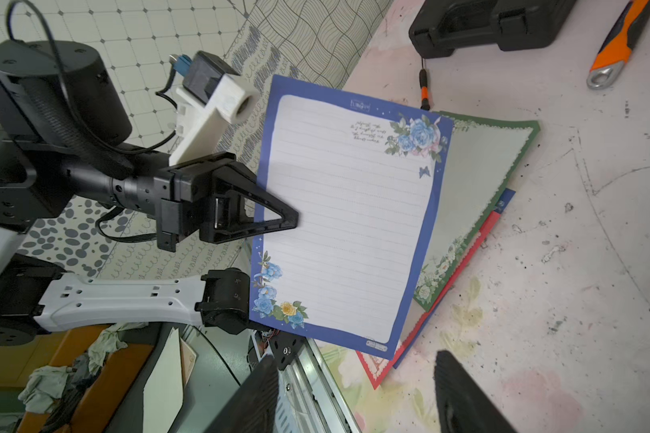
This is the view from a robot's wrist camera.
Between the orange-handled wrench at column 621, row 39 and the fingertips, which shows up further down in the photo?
The fingertips are further down in the photo.
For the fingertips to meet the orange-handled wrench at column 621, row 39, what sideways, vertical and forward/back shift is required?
It's 28.4 cm to the right, 11.6 cm up and 27.4 cm forward.
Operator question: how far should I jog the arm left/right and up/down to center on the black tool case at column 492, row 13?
Shift 18.4 cm to the right and 15.3 cm up.
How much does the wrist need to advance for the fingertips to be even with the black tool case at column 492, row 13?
37.5 cm ahead.
